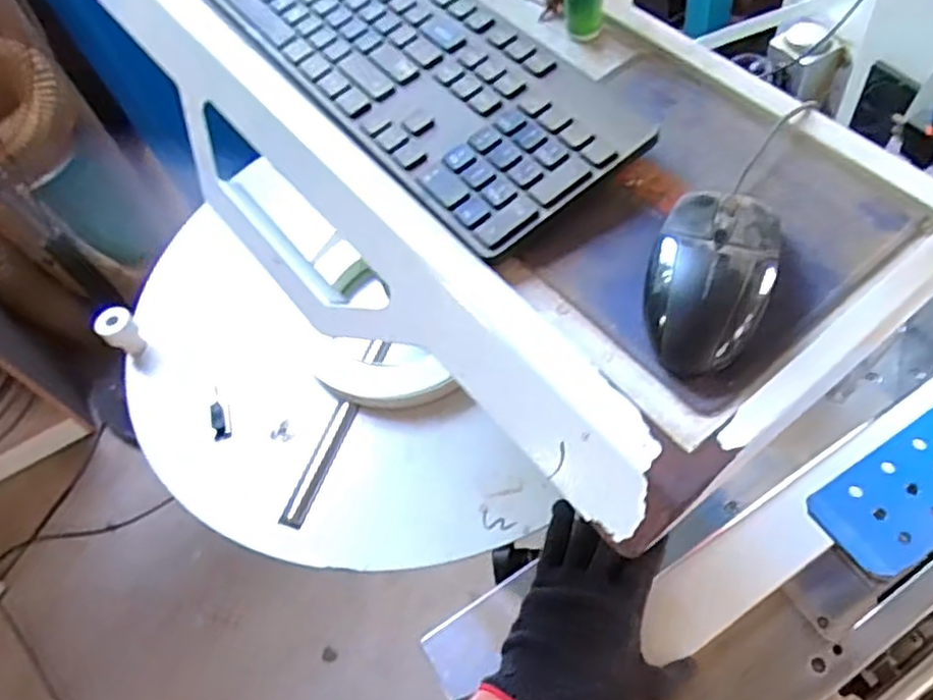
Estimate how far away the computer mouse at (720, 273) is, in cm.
34.4
